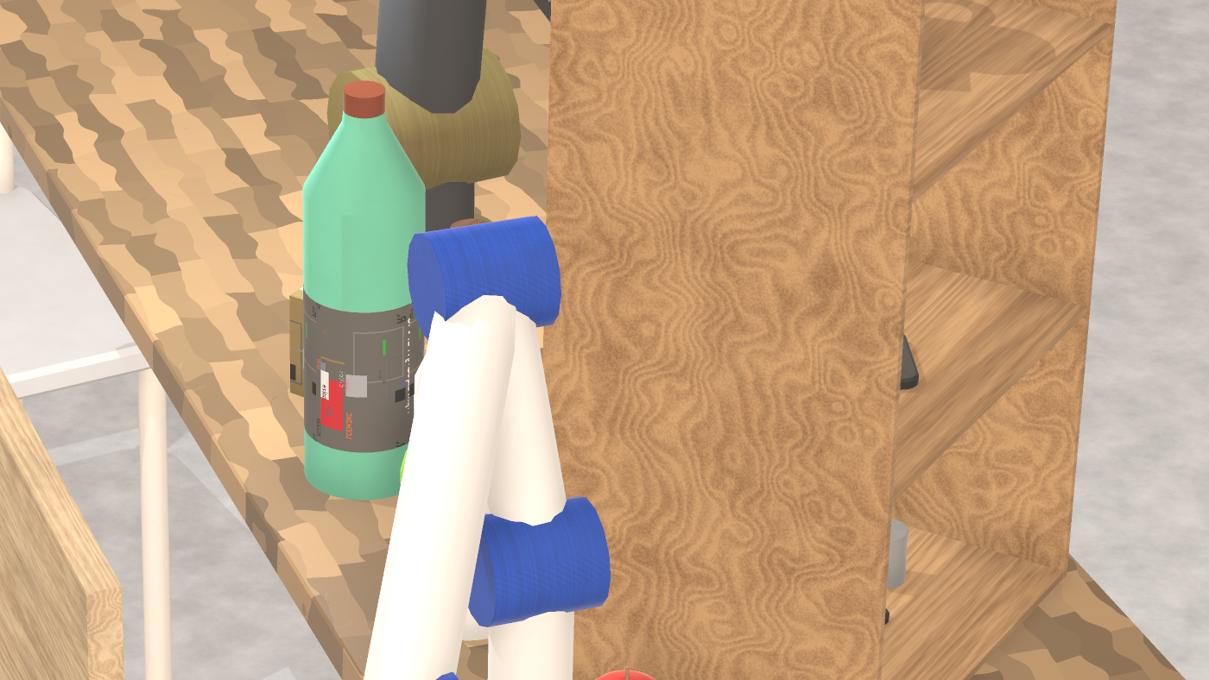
Along the viewing direction, how far away is the surface at (173,380)? A rough figure will do.
3.4 meters.
What's the 3D distance the bottle at (359,304) to the surface at (173,380)? A rough figure will do.
0.3 meters.
From the camera's viewpoint, is the surface at (655,325) closer in than the surface at (1076,550)?
Yes.
Estimate the camera's range to the surface at (382,410). A rough figure will do.
3.2 meters.
